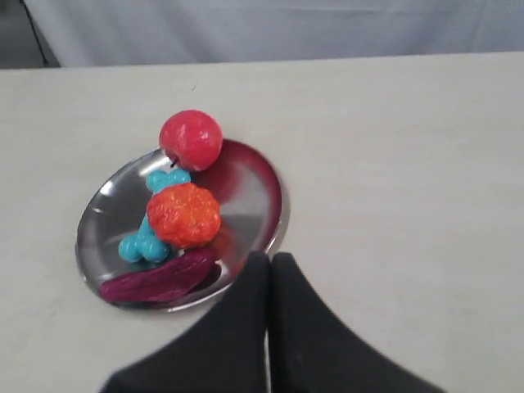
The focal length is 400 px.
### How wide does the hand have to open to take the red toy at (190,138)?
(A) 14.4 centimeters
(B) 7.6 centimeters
(B) 7.6 centimeters

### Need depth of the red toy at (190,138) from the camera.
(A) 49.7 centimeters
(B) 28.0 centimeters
(A) 49.7 centimeters

